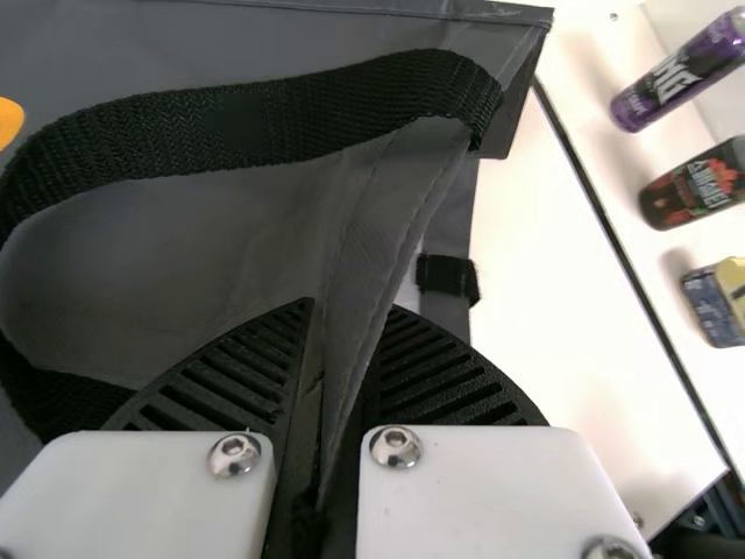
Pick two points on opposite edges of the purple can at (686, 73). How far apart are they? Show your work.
Physical size ~ 5.2 cm
Edge pixels: (672, 55), (700, 91)
Apparent size = sqrt((700 - 672)**2 + (91 - 55)**2) = 46 px
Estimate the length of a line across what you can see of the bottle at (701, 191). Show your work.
Physical size ~ 6.1 cm
Edge pixels: (687, 162), (712, 212)
Apparent size = sqrt((712 - 687)**2 + (212 - 162)**2) = 56 px
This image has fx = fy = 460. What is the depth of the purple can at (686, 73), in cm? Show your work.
Distance = focal length * physical size / apparent size = 460 * 5.2 / 46 = 52.0 cm
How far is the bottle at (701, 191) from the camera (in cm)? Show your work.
Distance = focal length * physical size / apparent size = 460 * 6.1 / 56 = 50.1 cm
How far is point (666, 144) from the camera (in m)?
0.611
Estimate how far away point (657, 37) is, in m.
0.687
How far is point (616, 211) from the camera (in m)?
0.533
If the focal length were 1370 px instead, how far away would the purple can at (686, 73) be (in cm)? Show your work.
Distance = focal length * physical size / apparent size = 1370 * 5.2 / 46 = 154.9 cm
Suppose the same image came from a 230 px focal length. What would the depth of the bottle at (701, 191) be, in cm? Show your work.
Distance = focal length * physical size / apparent size = 230 * 6.1 / 56 = 25.1 cm
